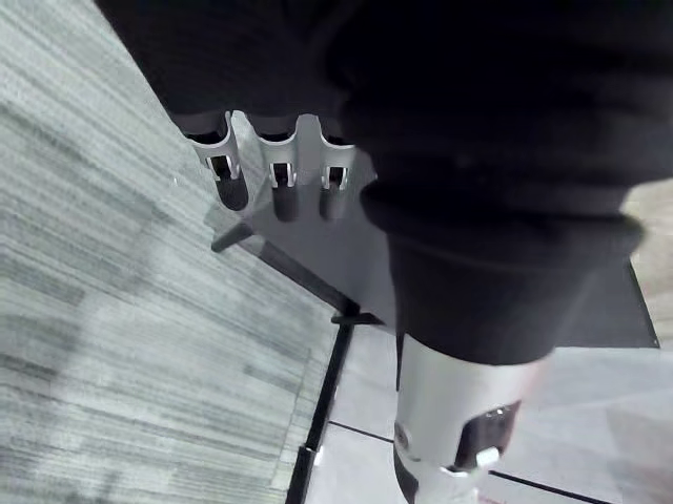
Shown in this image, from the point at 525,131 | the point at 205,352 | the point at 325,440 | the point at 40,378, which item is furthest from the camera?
the point at 325,440

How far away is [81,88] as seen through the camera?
548 millimetres

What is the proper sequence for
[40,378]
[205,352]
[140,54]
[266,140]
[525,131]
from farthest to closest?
[205,352], [40,378], [266,140], [140,54], [525,131]

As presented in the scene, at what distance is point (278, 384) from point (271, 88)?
2.584ft

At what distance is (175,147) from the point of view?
0.648 m

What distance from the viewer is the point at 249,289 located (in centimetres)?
73.5

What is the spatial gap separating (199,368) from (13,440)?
0.900 feet

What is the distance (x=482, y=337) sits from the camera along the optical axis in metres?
0.059

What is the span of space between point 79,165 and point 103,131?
0.253 ft

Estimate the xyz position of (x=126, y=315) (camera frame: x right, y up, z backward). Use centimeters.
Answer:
(-38.8, -9.6, -56.3)

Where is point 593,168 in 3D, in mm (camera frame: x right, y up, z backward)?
(32, 12, -41)

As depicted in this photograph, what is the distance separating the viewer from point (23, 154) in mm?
488

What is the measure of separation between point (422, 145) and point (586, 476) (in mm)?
579

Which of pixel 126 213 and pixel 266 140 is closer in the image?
pixel 266 140

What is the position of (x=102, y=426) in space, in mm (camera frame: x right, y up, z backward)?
(-403, -275, -522)

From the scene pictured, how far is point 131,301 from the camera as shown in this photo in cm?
57.0

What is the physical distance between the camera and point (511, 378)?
62mm

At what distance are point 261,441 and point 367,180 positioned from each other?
66.2cm

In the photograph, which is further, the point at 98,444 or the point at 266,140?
the point at 98,444

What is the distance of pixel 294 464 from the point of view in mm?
775

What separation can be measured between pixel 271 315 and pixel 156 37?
74.7 centimetres

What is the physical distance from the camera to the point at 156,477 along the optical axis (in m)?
0.568

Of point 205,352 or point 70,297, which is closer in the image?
point 70,297
